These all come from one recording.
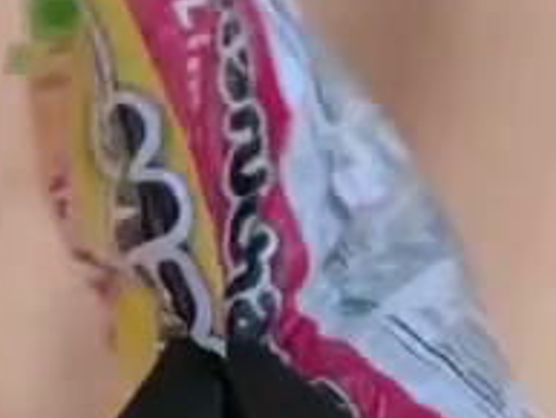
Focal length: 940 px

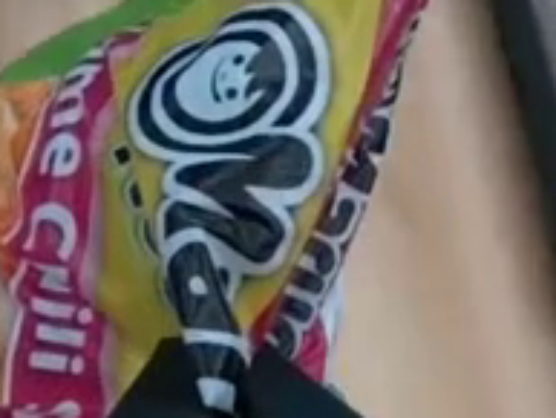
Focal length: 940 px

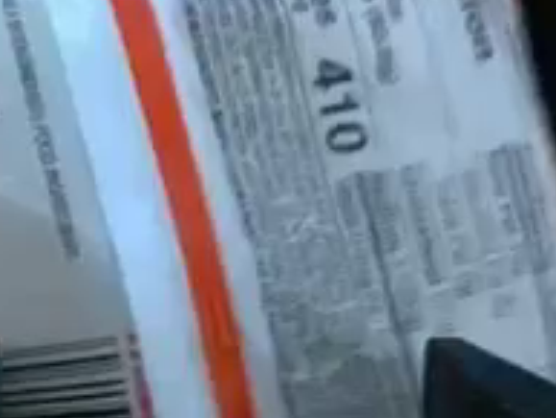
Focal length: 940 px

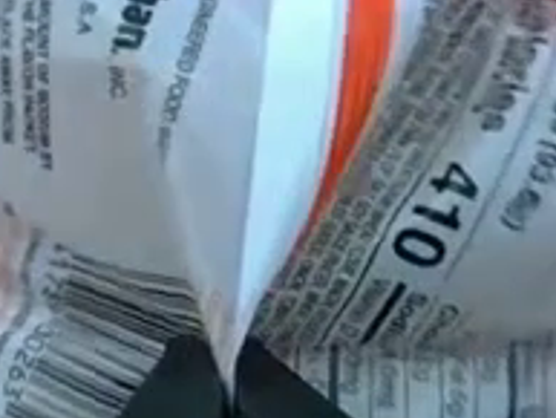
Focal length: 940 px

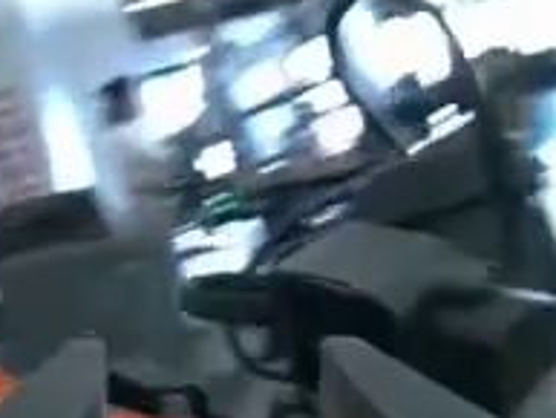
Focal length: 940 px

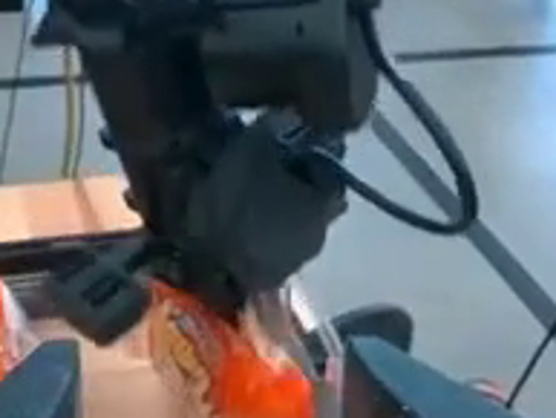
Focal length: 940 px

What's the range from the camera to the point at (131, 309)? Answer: Around 46.0 centimeters.
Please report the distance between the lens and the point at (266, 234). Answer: It's roughly 44.2 centimeters from the lens.
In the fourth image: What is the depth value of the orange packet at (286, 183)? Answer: Depth: 10.9 centimeters.
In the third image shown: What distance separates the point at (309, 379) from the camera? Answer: Roughly 11.9 centimeters.
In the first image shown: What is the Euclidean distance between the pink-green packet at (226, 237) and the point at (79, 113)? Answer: It's about 2.6 centimeters.
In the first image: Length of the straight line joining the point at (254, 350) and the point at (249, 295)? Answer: Roughly 0.8 centimeters in a straight line.
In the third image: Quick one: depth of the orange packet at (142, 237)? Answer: Roughly 11.3 centimeters.
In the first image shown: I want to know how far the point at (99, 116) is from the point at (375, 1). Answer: Around 14.0 centimeters.
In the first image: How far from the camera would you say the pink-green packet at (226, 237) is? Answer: Roughly 10.7 centimeters.
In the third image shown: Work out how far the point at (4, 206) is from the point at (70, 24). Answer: It's about 2.5 centimeters.
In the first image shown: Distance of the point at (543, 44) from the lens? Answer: Depth: 24.3 centimeters.
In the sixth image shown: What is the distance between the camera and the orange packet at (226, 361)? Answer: Somewhere near 51.0 centimeters.
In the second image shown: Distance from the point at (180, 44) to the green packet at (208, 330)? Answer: approx 4.2 centimeters
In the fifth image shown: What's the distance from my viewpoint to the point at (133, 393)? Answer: Depth: 31.1 centimeters.
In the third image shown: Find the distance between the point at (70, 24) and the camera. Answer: Depth: 11.8 centimeters.
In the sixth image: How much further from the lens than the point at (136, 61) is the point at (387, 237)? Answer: 197.6 centimeters more distance.
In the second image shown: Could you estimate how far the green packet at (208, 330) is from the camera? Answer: It's roughly 9.8 centimeters from the lens.
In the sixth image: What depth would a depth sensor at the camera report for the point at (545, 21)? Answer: Roughly 375.6 centimeters.
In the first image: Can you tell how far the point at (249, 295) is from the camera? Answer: Estimated at 10.9 centimeters.
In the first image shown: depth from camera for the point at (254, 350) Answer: I'd estimate 10.3 centimeters.
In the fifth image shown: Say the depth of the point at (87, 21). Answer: Approximately 514.2 centimeters.
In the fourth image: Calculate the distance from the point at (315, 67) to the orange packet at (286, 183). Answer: Around 1.4 centimeters, point to point.
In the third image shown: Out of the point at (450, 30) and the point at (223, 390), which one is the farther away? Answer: The point at (450, 30) is farther.
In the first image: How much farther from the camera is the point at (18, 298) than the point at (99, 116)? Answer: 14.4 centimeters behind.
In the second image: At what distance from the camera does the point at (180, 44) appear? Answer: Roughly 12.2 centimeters from the viewpoint.
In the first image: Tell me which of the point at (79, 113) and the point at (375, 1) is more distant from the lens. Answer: The point at (375, 1) is farther.
